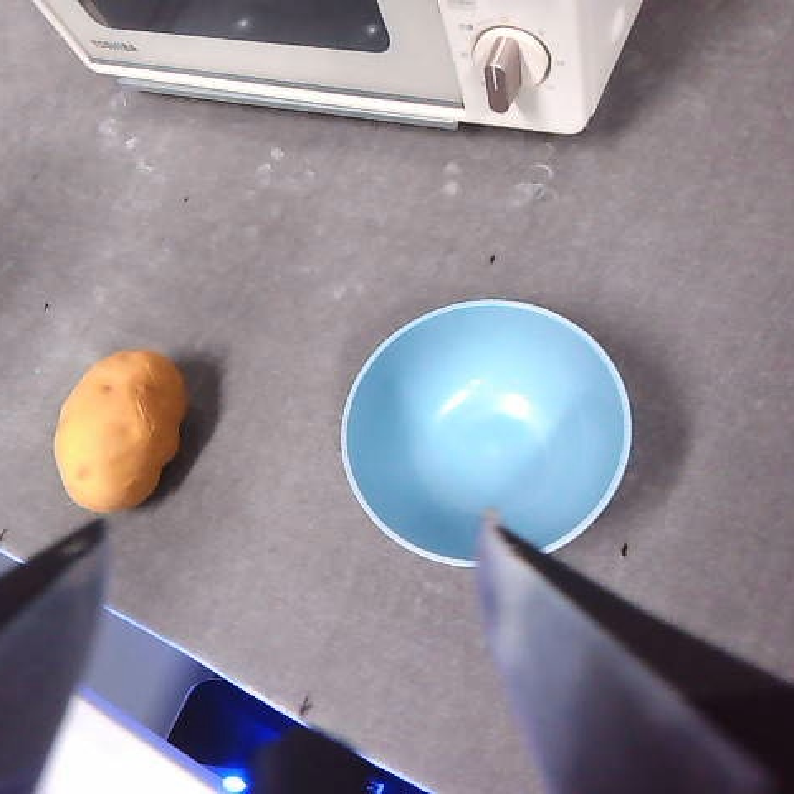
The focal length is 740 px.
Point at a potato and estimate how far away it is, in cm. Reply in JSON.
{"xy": [121, 429], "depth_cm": 39.0}
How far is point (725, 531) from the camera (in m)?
0.320
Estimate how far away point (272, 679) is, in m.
0.365
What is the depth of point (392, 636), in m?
0.354
